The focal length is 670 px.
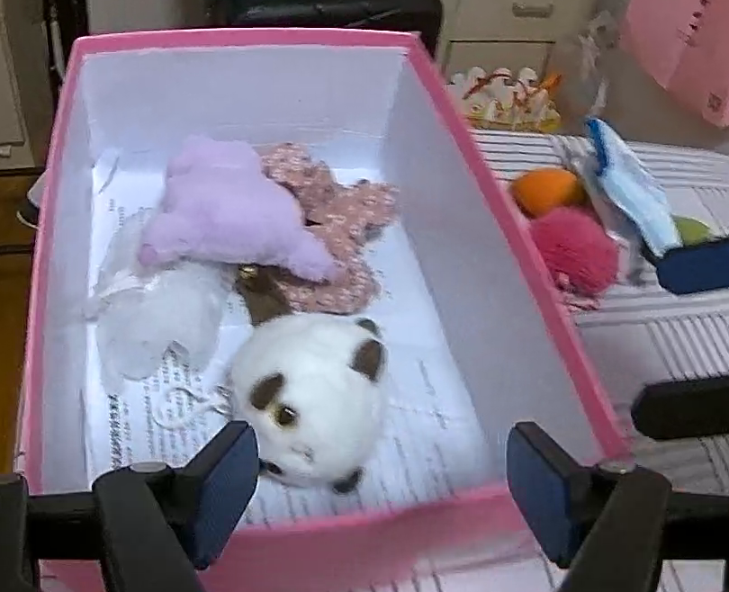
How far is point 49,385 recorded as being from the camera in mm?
224

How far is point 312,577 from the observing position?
0.783 ft

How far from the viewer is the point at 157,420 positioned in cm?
31.5

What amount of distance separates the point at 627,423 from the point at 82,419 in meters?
0.293

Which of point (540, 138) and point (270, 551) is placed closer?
point (270, 551)

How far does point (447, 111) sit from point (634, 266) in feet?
0.586

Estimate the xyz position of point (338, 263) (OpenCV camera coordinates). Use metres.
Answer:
(-0.014, -0.018, 0.366)

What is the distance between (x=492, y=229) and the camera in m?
0.312

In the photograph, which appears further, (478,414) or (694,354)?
(694,354)

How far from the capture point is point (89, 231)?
0.373 m

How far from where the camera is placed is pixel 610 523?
0.085 m

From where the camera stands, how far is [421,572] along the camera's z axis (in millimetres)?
275

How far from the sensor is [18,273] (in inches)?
45.14

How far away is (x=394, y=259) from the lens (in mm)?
409

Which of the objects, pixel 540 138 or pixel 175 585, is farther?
pixel 540 138

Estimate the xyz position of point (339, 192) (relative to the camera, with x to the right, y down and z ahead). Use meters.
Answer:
(-0.015, -0.061, 0.390)

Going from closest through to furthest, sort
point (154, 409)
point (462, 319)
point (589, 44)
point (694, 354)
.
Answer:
point (154, 409) < point (462, 319) < point (694, 354) < point (589, 44)

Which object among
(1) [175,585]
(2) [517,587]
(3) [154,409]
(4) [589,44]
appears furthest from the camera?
(4) [589,44]

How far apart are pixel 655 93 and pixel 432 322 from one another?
1021mm

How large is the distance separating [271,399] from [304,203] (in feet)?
0.541

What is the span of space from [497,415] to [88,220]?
0.824ft

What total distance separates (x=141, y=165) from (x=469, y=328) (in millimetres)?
232

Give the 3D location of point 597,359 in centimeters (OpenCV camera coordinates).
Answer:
(14.0, 3.9, 38.9)
